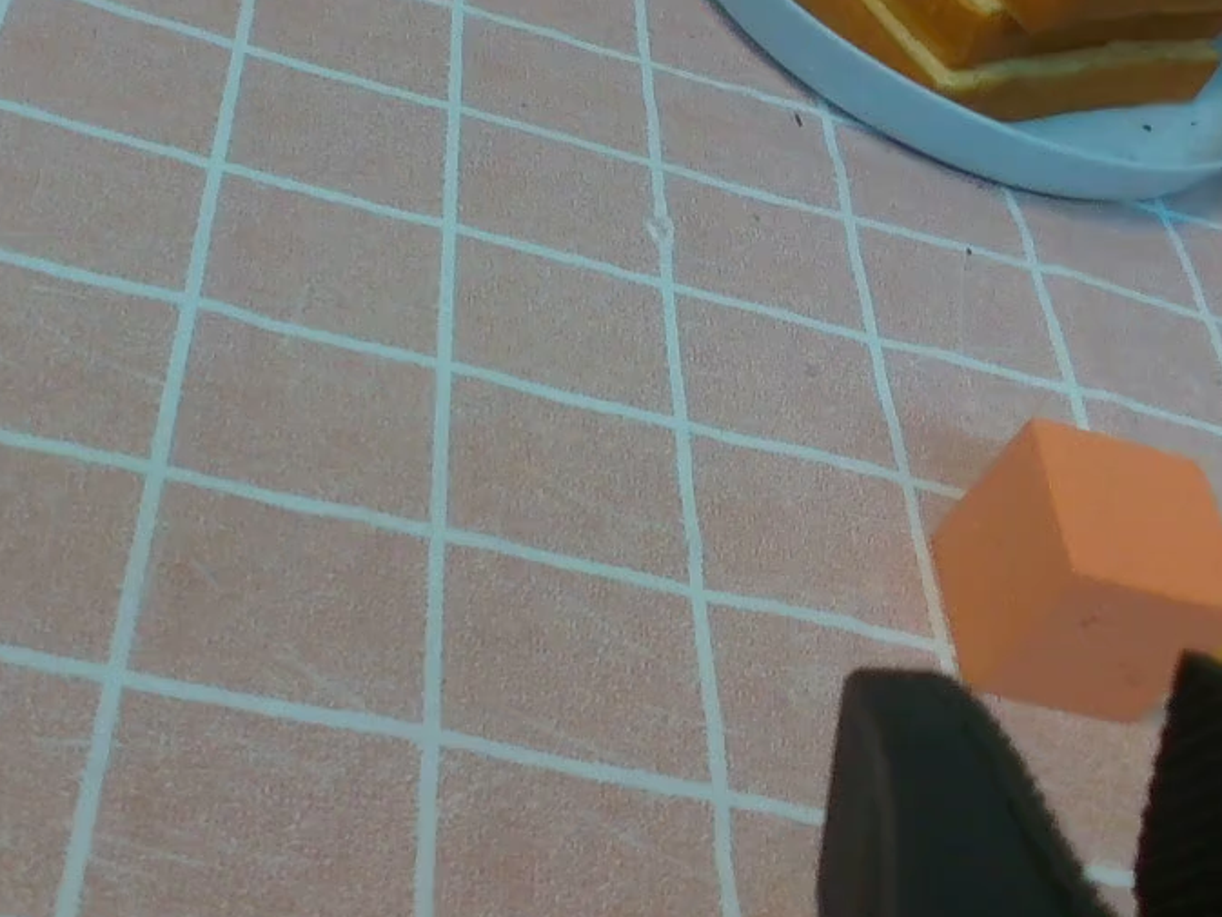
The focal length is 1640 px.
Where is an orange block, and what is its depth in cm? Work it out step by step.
Position in the image: (1079, 618)
Edges: (1062, 709), (1123, 442)
Size in the image = √((1123 - 1062)² + (709 - 442)²) = 274 px
Actual size ≈ 5.0 cm
Depth = focal length · actual size / size in the image = 1640 · 5.0 / 274 = 29.9 cm
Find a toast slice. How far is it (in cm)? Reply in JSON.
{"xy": [1159, 69], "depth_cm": 44.2}
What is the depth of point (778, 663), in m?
0.318
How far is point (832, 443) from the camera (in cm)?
36.5
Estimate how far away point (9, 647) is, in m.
0.255
